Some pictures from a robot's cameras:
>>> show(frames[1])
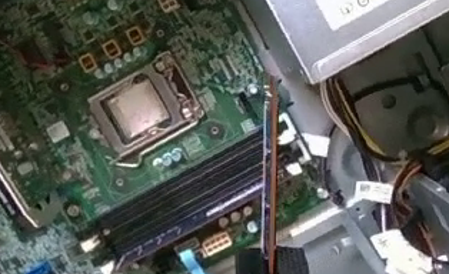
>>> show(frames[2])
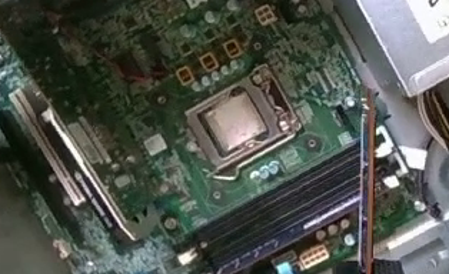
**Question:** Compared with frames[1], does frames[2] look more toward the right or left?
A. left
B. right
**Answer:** A. left

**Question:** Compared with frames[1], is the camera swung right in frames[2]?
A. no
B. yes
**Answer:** A. no

